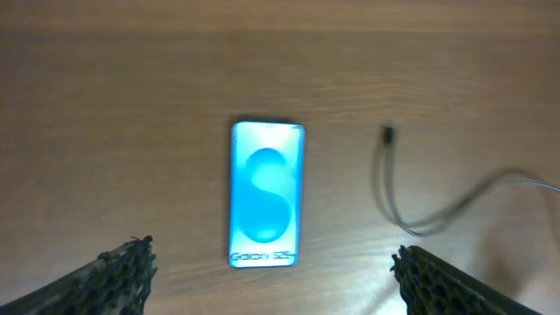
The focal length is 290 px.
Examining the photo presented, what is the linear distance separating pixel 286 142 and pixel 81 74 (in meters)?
0.210

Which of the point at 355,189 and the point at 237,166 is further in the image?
the point at 355,189

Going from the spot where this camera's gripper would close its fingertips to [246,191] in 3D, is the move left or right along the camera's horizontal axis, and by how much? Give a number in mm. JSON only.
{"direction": "left", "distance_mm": 35}

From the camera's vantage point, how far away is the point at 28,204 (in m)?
0.268

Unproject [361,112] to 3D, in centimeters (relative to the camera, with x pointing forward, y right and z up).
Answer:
(33.0, 9.4, 5.3)

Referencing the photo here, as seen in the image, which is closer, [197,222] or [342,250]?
[197,222]

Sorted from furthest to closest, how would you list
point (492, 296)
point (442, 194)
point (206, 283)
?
1. point (442, 194)
2. point (206, 283)
3. point (492, 296)

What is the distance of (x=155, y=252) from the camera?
0.293 metres

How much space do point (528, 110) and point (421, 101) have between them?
0.165 m

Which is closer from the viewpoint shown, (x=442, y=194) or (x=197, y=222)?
(x=197, y=222)

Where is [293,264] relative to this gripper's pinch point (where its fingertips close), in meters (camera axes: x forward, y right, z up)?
(0.221, 0.016, -0.085)

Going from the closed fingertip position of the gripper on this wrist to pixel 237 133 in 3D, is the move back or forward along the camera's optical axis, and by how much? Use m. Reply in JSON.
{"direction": "forward", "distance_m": 0.200}

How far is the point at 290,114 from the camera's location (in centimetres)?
31.3

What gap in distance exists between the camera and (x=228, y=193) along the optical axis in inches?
11.99

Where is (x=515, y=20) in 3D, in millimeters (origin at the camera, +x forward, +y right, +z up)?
(366, 306, 179)

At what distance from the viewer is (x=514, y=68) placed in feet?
1.212

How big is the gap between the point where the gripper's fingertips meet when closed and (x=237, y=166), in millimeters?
208

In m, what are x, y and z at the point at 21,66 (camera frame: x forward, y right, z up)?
(0.260, -0.239, 0.085)

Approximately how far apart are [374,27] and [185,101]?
0.230 metres

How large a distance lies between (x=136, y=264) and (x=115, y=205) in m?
0.224

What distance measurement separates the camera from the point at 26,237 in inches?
10.59

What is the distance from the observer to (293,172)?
30.9cm

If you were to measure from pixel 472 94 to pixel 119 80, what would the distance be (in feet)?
1.347

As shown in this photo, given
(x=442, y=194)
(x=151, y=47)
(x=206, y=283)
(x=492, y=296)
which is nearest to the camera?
(x=492, y=296)

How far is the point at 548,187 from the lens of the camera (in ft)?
1.288

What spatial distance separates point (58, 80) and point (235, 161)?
18.4cm

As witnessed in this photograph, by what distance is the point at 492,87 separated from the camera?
365 millimetres
